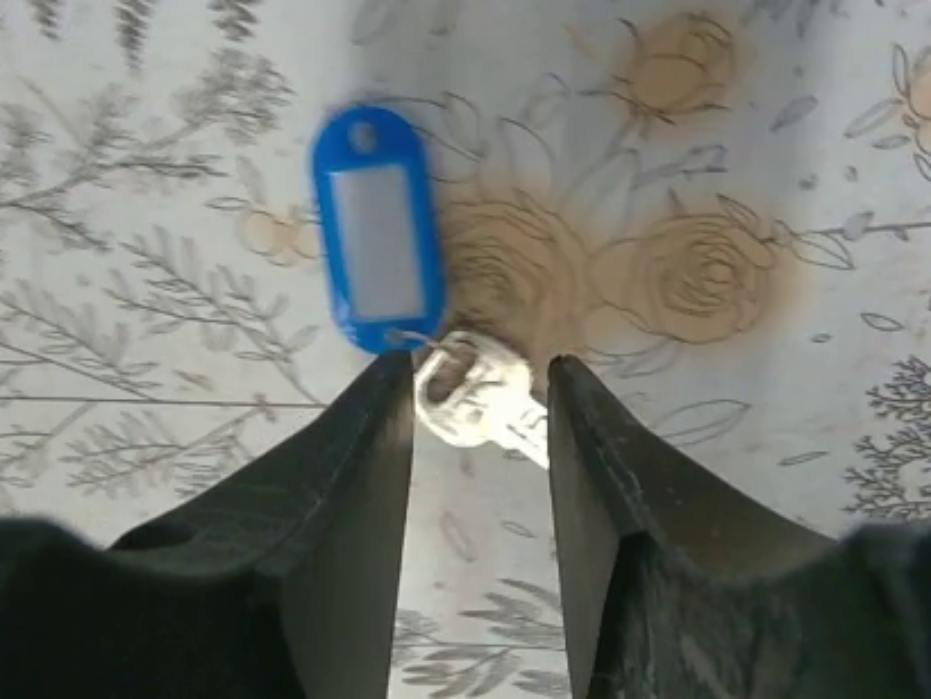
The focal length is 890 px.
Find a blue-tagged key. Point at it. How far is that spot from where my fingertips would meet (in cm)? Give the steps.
Where the fingertips would meet: pixel (478, 375), depth ≈ 14.9 cm
Blue-tagged key: pixel (371, 173), depth ≈ 17.0 cm
Forward = object depth - fingertip depth = 17.0 - 14.9 = 2.1 cm
Right of the fingertips ≈ -2.1 cm
Down from the fingertips ≈ -3.6 cm
Total distance = √(forward² + right² + down²) = √(2.1² + (-2.1)² + (-3.6)²) = 4.7 cm
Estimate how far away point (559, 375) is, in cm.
13.1
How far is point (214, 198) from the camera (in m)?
0.18
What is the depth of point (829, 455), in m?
0.18
